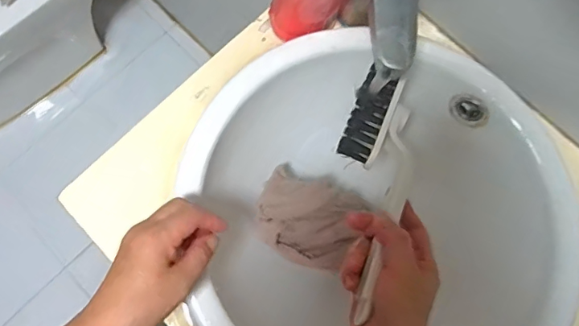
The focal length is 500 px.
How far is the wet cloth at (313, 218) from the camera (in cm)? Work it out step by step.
Endpoints: (261, 191), (356, 238)
Actual size ≈ 11.1 cm
Size in the image = √((356 − 261)² + (238 − 191)²) = 106 px
Depth = focal length × actual size ÷ size in the image = 500 × 11.1 ÷ 106 = 52.4 cm
